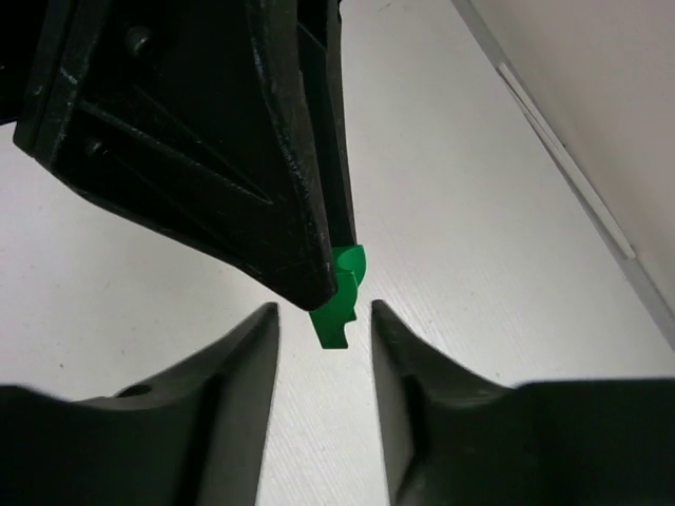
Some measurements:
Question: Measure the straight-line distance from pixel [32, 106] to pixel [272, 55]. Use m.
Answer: 0.052 metres

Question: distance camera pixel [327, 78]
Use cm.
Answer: 11.6 centimetres

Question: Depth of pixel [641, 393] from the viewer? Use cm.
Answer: 3.3 centimetres

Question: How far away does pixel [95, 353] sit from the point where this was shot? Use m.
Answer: 0.342 metres

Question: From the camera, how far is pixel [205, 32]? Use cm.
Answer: 8.0 centimetres

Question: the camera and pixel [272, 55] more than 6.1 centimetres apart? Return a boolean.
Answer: True

